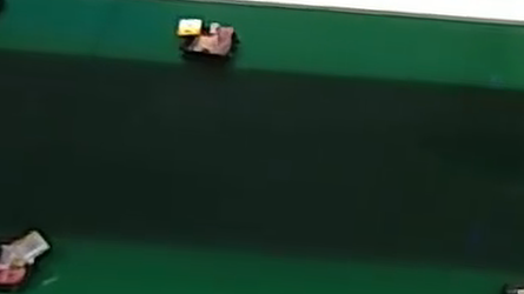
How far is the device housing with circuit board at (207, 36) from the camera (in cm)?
76.6
